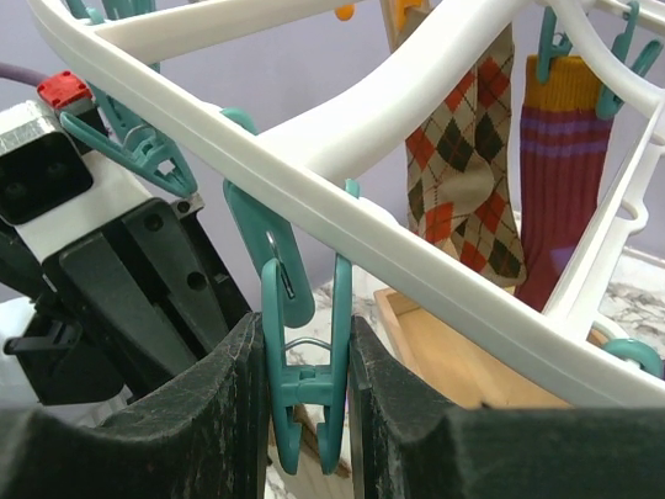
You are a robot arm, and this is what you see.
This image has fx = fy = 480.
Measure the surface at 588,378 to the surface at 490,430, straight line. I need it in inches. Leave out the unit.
3.2
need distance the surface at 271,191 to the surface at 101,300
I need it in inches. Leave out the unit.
4.8
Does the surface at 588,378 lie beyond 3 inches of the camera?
yes
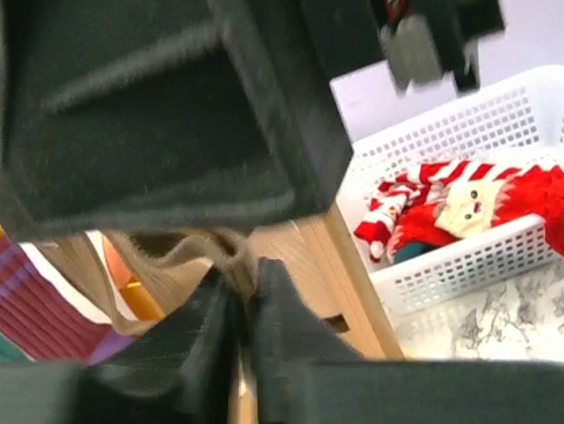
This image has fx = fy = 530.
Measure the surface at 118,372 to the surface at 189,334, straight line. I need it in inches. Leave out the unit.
0.8
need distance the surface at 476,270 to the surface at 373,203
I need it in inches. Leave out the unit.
7.9
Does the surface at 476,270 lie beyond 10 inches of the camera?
yes
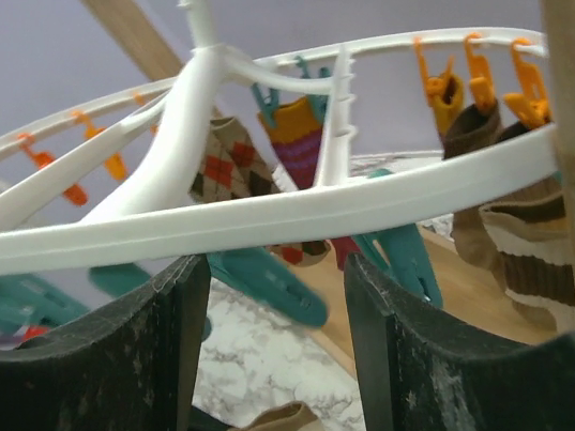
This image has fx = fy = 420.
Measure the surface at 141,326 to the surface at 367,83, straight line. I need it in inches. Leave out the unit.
30.3
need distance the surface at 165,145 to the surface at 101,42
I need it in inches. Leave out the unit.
26.6
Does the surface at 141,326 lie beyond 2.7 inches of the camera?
yes
